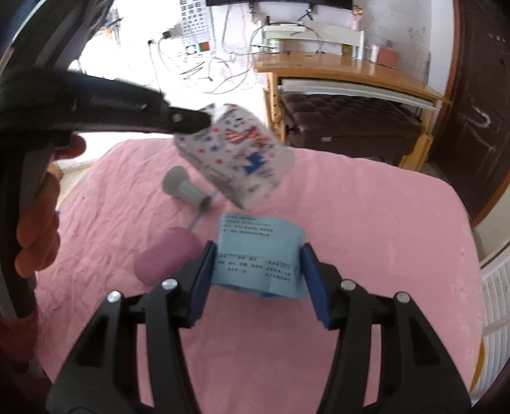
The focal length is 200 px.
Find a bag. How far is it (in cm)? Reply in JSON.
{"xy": [236, 156], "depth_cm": 12.7}
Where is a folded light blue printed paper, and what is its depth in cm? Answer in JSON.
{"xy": [260, 251], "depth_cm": 10.5}
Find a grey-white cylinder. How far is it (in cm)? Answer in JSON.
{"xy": [186, 189], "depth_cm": 17.2}
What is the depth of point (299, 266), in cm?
10.8
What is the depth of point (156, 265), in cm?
13.0
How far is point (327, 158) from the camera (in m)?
0.213
